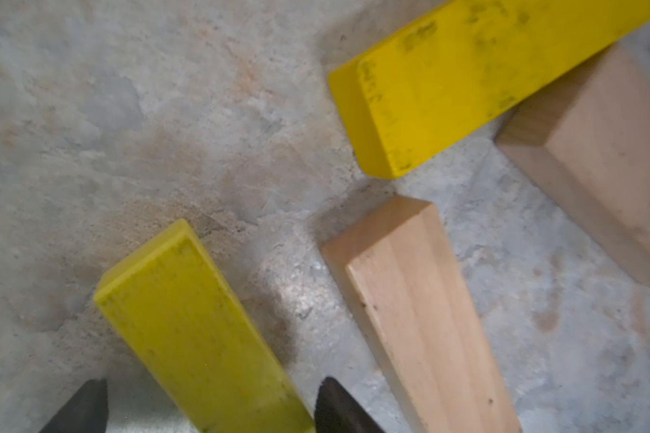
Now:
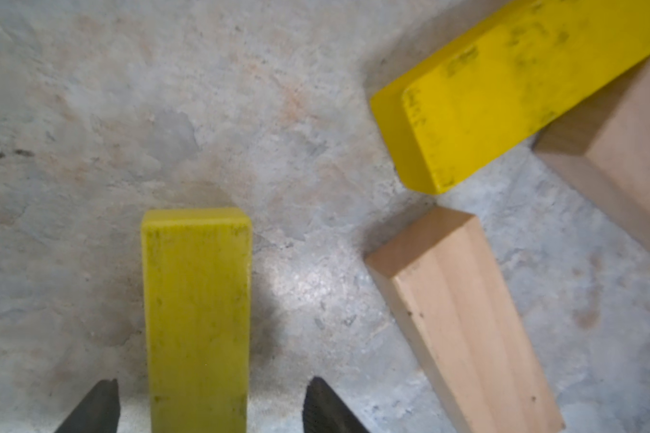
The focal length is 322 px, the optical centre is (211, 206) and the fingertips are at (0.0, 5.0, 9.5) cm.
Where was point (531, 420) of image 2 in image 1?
[487, 424]
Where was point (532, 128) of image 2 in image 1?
[491, 113]
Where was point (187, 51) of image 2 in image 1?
[132, 9]
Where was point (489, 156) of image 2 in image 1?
[447, 140]
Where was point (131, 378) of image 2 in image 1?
[66, 369]
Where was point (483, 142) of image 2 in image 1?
[441, 124]
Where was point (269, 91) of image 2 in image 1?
[221, 60]
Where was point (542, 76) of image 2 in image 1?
[502, 58]
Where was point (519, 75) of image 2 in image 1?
[478, 54]
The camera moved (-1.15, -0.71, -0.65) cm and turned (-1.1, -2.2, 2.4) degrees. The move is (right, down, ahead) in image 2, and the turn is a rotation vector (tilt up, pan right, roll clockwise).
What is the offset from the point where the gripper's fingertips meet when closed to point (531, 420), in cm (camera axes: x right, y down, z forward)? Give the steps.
Same point in image 1: (487, 424)
Lens distortion: small
Corrected for the turn = (487, 424) rotated by (1.1, 2.2, -2.4) degrees = (515, 410)
Shift in x = 515 - 531 = -16 px
Pixels from centre = 515 - 211 = 304 px
Depth = (focal length · move right - pixels from centre · move ahead) / shift = (322 · (-1.15) - 304 · (-0.65)) / (-16) = (-370.3 - (-197.6)) / (-16) = -172.7 / (-16) = 10.8 cm
Right of the camera ≈ 10.8 cm
Down from the camera ≈ 6.7 cm
Offset = (right, down, depth) - fingertips = (10.8, 6.7, 10.8) - (0.0, 5.0, 9.5) = (10.8, 1.7, 1.3) cm
Between the fingers? no
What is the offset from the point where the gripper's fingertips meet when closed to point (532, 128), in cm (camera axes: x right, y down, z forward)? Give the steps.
Same point in image 1: (491, 113)
Lens distortion: small
Corrected for the turn = (491, 113) rotated by (1.1, 2.2, -2.4) degrees = (511, 90)
Shift in y = 90 - 128 = -38 px
Pixels from centre = 90 - 206 = -116 px
Depth = (focal length · move down - pixels from centre · move ahead) / shift = (322 · (-0.71) - (-116) · (-0.65)) / (-38) = (-228.62 - 75.4) / (-38) = -304.02 / (-38) = 8.0 cm
Right of the camera = (x - centre x) · depth / focal length = (532 - 211) · 8.0 / 322 = 8.0 cm
Down from the camera = (y - centre y) · depth / focal length = (128 - 206) · 8.0 / 322 = -1.9 cm
Offset = (right, down, depth) - fingertips = (8.0, -1.9, 8.0) - (0.0, 5.0, 9.5) = (8.0, -6.9, -1.5) cm
Between the fingers? no
